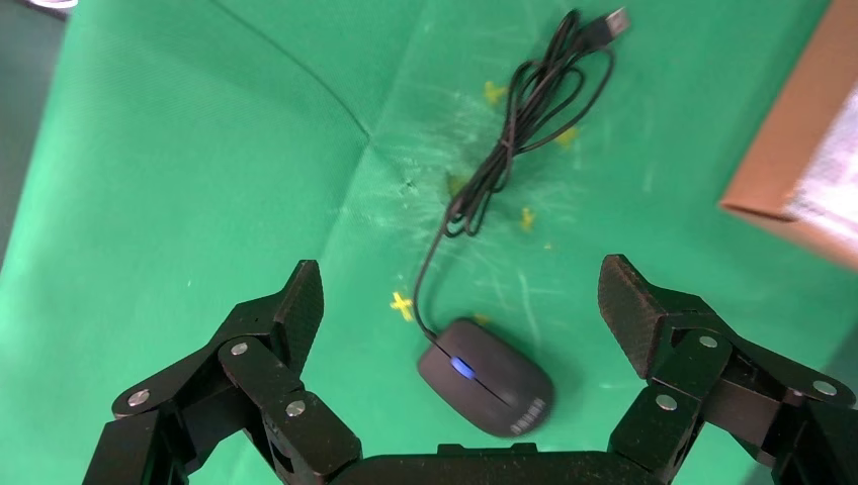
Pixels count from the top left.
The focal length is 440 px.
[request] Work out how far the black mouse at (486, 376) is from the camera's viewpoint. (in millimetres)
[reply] 307 millimetres
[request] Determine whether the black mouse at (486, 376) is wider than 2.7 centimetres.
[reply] yes
